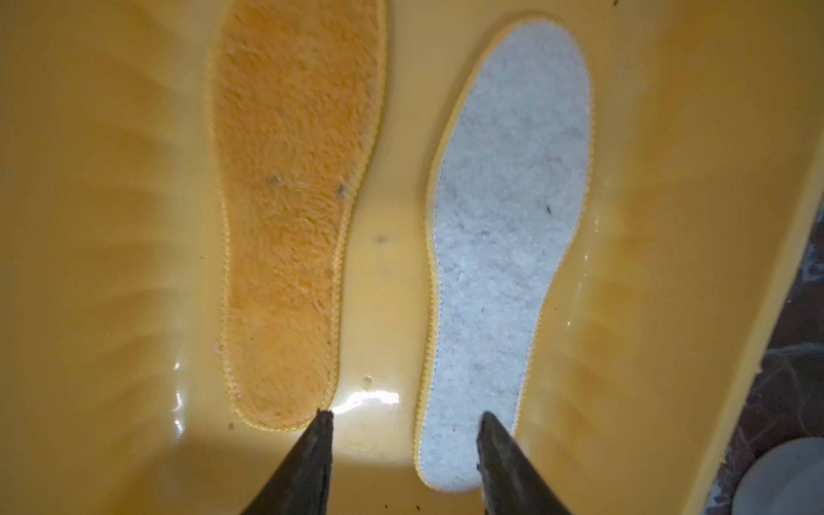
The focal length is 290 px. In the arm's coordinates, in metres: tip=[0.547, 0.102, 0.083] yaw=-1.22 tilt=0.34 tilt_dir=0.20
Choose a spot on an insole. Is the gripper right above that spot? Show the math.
Insole: at (507, 181)
Where the gripper would land: (397, 340)
Gap right in the picture ≈ 0.054 m
Gap up in the picture ≈ 0.080 m
Picture right, in the arm's axes = (cos(yaw), sin(yaw)) = (cos(-1.22), sin(-1.22)) = (0.344, -0.939)
Picture up, in the arm's axes = (-sin(yaw), cos(yaw)) = (0.939, 0.344)
Move = gap right × picture right + gap up × picture up = 0.054 × (0.344, -0.939) + 0.080 × (0.939, 0.344) = (0.094, -0.023) m
Goal = tip + move = (0.547, 0.102) + (0.094, -0.023) = (0.641, 0.079) m
Length of the move = √(0.094² + (-0.023)²) = 0.097 m
Lined up (within 0.02 m)? 0.097 ≥ 0.02, so no
